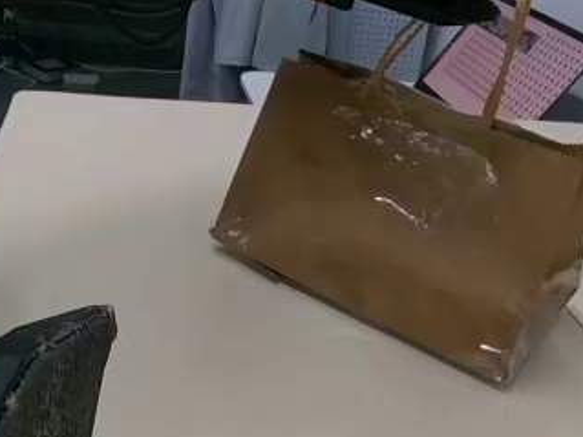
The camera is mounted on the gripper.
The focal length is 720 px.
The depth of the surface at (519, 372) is 391 mm.
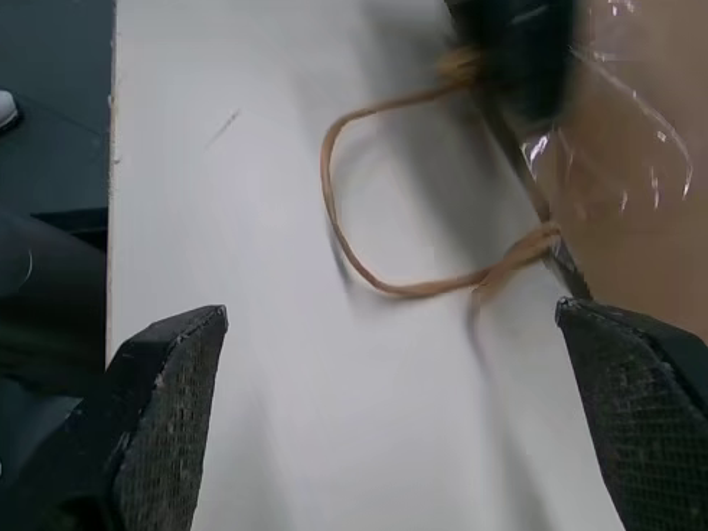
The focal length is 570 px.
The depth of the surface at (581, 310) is 98 mm.
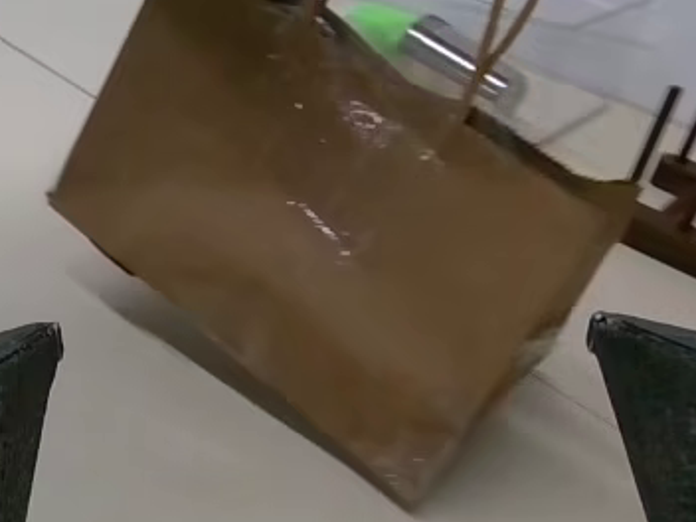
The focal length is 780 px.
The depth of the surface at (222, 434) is 299 mm.
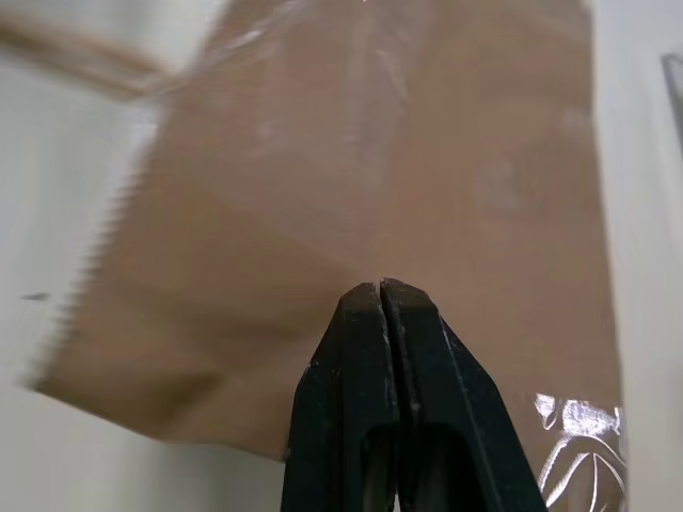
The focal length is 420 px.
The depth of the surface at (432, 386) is 62 mm.
